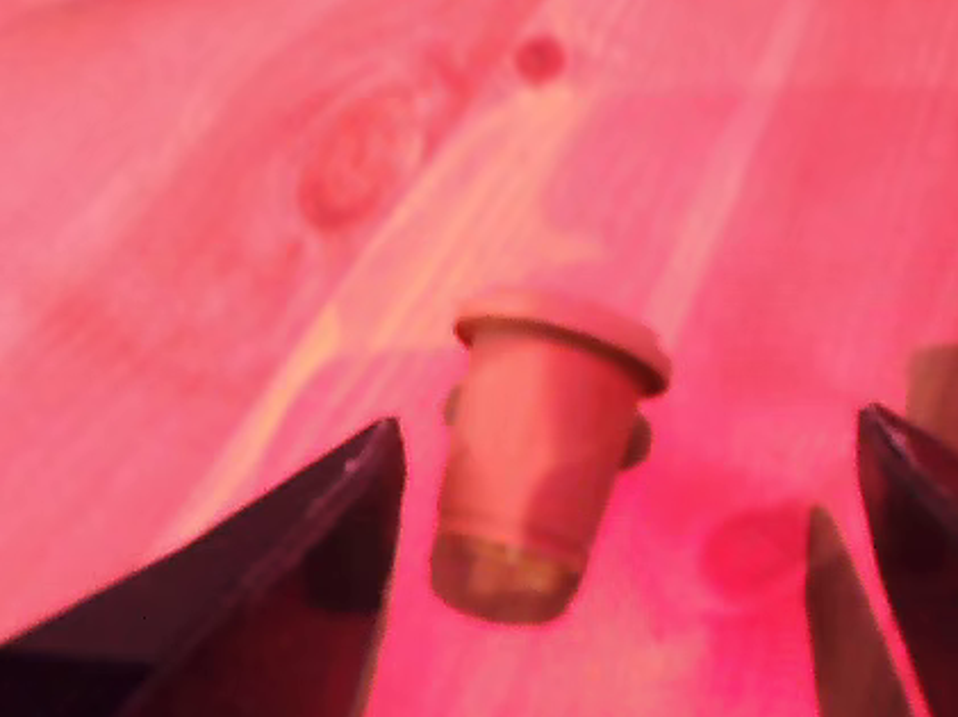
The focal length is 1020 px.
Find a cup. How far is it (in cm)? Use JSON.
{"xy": [560, 367], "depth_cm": 12.8}
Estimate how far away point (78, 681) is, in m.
0.06
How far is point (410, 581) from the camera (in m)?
0.14
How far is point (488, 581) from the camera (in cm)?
12.7
